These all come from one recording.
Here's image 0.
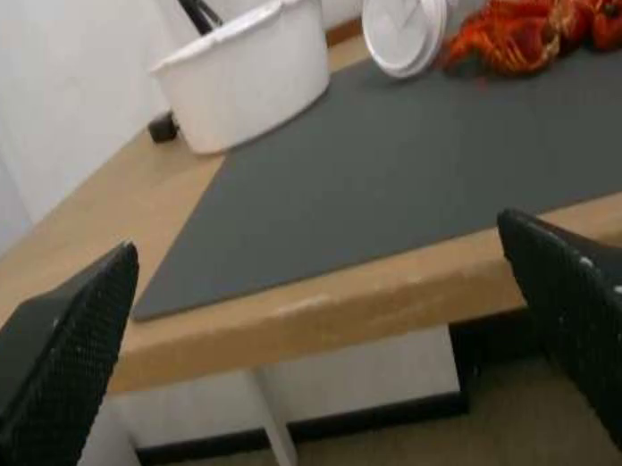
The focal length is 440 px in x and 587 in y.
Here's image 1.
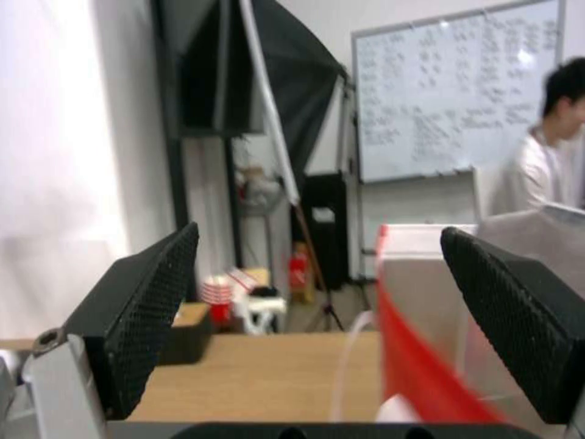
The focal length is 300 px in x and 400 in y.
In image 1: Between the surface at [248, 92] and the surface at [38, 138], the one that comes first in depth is the surface at [38, 138].
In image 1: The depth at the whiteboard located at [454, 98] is 81 inches.
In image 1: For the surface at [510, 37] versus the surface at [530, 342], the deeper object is the surface at [510, 37].
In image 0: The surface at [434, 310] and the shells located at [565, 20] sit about 9 inches from each other.
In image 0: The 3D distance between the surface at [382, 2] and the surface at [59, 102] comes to 29 inches.
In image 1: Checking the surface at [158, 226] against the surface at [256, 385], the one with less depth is the surface at [256, 385].
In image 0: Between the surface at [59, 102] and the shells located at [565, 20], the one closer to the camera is the shells located at [565, 20].
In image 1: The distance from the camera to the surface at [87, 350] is 3 inches.
